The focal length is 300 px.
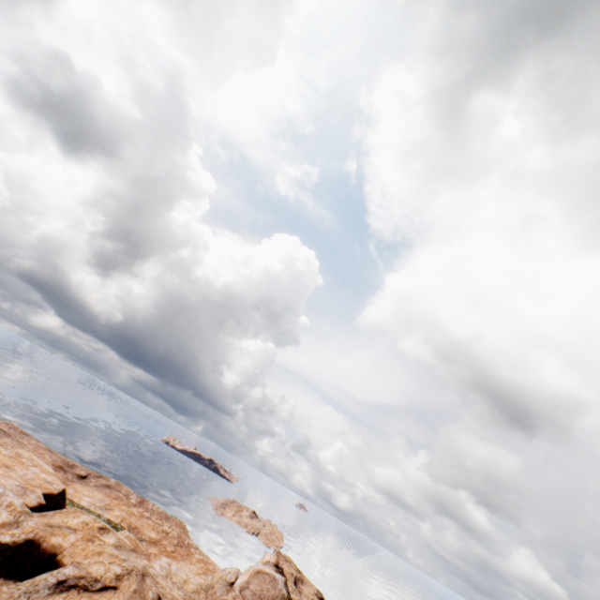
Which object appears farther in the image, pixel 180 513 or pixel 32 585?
pixel 180 513

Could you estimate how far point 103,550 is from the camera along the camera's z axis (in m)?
21.2

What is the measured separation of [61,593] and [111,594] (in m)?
2.67

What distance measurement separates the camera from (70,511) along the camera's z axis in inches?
925

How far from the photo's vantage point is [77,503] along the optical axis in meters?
31.9

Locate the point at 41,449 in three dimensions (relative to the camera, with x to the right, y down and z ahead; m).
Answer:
(-30.29, 17.54, 35.19)

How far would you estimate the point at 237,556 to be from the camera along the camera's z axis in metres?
68.5

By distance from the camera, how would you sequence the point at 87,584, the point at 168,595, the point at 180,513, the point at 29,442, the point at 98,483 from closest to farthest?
the point at 87,584 → the point at 168,595 → the point at 29,442 → the point at 98,483 → the point at 180,513

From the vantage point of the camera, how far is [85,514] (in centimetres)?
2391

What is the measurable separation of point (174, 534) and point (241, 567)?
33857 millimetres

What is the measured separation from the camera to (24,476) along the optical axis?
26609 mm

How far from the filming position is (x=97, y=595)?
1777 cm

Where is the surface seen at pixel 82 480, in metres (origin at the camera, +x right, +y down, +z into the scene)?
(-27.61, 22.86, 38.00)

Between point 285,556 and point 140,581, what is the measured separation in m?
41.0

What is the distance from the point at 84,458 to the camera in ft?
236

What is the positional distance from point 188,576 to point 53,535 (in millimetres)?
21998

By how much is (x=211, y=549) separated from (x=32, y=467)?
5106cm

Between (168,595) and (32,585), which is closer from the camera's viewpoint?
(32,585)

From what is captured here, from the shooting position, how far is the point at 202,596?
1276 inches

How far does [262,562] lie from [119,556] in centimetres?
2553

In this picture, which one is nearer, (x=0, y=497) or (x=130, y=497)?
(x=0, y=497)

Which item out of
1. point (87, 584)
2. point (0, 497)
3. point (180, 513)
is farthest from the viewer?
point (180, 513)

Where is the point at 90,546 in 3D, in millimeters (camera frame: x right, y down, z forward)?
(-14569, 17111, 20859)
